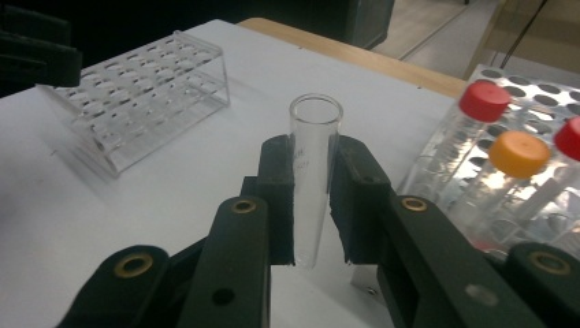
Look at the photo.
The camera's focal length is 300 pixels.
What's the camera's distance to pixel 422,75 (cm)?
46.0cm

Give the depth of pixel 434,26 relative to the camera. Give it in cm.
238.0cm

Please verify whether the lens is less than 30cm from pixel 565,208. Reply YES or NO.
YES

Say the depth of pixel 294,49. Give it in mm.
477mm

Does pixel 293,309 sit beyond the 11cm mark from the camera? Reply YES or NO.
YES

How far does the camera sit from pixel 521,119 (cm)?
23.0cm

